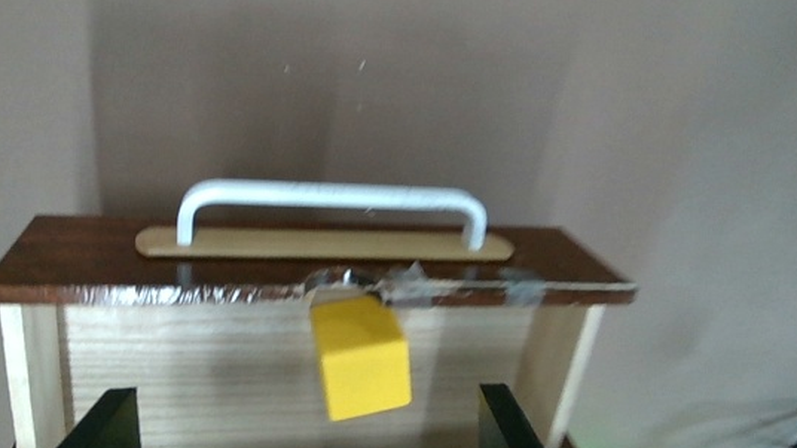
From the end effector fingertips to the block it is 6.4 in.
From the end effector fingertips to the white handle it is 5.7 in.
